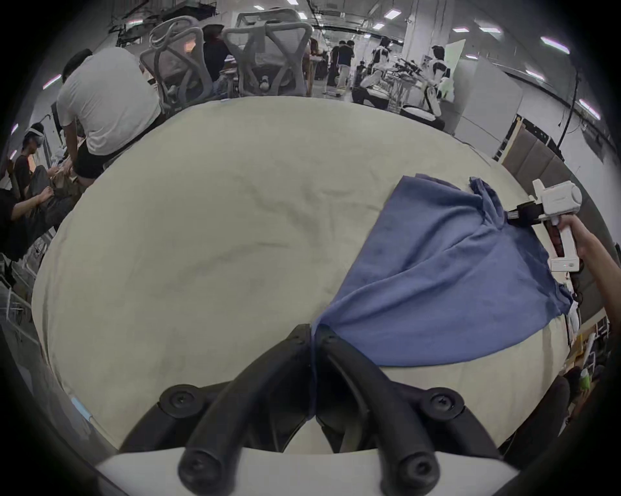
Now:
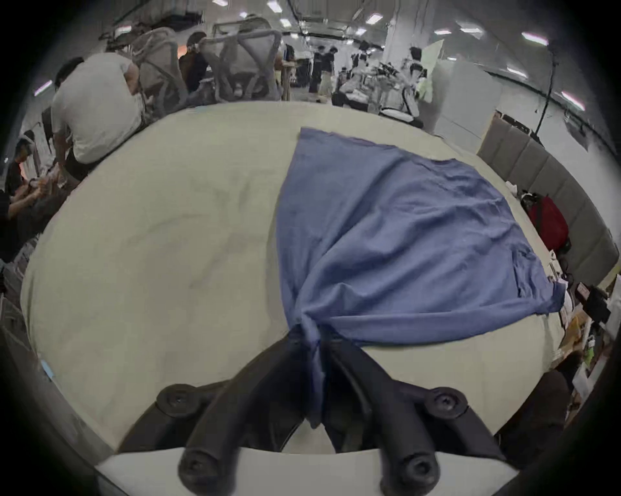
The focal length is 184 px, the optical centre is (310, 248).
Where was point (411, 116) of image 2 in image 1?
[433, 116]
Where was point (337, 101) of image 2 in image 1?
[358, 96]
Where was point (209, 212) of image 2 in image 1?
[293, 246]
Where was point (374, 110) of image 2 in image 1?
[395, 107]
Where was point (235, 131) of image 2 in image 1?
[281, 132]
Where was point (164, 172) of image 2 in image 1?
[207, 179]
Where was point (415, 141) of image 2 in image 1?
[454, 154]
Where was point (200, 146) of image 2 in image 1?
[245, 148]
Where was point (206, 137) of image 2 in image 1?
[247, 137]
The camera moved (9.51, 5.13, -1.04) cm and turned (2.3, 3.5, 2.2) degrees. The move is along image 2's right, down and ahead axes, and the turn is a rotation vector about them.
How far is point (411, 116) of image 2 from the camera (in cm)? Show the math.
Match in image 1: (433, 116)
Lens distortion: too large to triangulate
Depth ≈ 208.1 cm
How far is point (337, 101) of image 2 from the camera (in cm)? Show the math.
Match in image 1: (358, 96)
Lens distortion: too large to triangulate
Depth ≈ 270.5 cm
